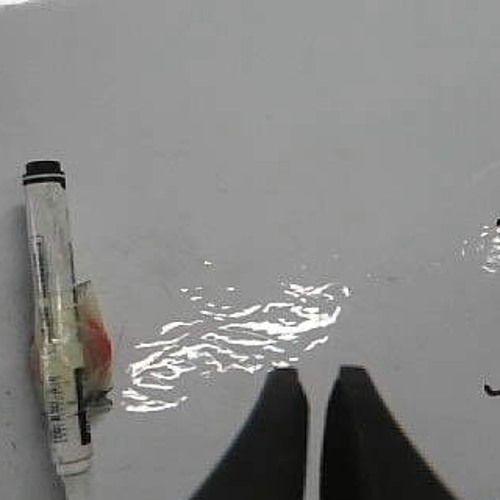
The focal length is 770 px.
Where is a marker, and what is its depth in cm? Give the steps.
Location: (60, 360)
Edges: (34, 348), (81, 344)
Apparent size = √((81 − 34)² + (348 − 344)²) = 47 px
Actual size ≈ 1.6 cm
Depth = focal length × actual size ÷ apparent size = 770 × 1.6 ÷ 47 = 26.2 cm
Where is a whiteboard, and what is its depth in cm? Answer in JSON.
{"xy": [296, 138], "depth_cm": 35.0}
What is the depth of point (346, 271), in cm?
35.1
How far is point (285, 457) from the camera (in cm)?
8.6
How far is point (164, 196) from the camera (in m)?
0.33
